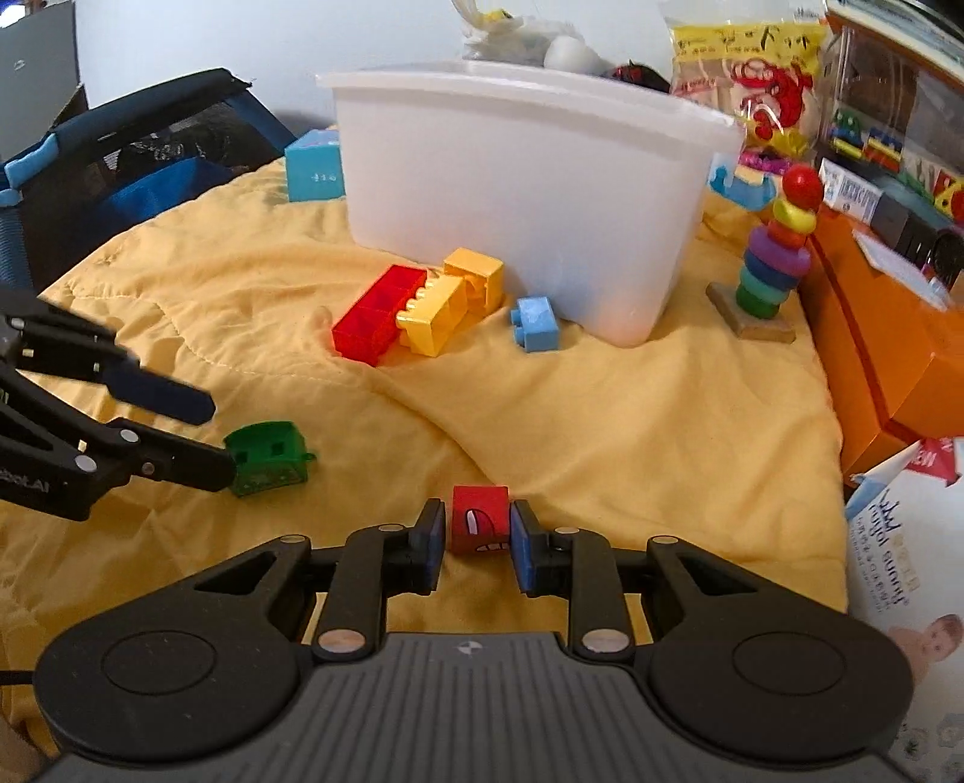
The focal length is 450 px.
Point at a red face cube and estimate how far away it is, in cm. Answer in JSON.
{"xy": [480, 526], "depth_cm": 14.7}
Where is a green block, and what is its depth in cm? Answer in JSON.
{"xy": [266, 459], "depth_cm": 17.1}
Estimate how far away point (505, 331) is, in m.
0.261
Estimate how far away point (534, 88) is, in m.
0.172
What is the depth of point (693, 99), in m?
0.444
